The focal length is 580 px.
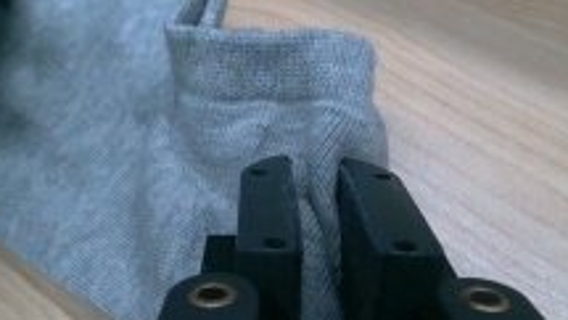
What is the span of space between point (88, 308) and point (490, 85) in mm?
105

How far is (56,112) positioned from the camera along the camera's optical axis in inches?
4.93

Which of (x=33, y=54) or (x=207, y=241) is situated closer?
(x=207, y=241)

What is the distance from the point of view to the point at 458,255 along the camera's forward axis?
0.12 metres

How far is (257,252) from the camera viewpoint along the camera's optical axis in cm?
7.1

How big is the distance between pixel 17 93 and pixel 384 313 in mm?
105

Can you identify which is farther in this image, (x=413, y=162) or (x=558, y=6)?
(x=558, y=6)

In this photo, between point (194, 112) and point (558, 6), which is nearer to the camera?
point (194, 112)

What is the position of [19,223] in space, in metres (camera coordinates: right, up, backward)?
(-0.053, -0.013, -0.113)

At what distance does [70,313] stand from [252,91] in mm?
59

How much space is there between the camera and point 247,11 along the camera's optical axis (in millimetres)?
164

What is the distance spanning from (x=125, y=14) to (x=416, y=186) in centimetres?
8.3

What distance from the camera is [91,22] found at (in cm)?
14.6

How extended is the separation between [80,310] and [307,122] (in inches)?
2.34

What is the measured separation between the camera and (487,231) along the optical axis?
119 mm

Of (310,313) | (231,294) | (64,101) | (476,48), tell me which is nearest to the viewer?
(231,294)

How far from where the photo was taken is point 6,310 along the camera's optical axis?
118 mm

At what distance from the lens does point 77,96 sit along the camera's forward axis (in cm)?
12.7

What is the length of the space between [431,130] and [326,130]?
0.05 m

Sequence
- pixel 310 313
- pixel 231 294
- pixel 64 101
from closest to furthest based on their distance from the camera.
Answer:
1. pixel 231 294
2. pixel 310 313
3. pixel 64 101

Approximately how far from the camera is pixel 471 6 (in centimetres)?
15.8

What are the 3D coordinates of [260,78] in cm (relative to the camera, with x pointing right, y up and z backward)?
(-0.4, 1.4, -9.9)

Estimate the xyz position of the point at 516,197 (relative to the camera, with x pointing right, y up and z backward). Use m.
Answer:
(0.050, -0.008, -0.123)
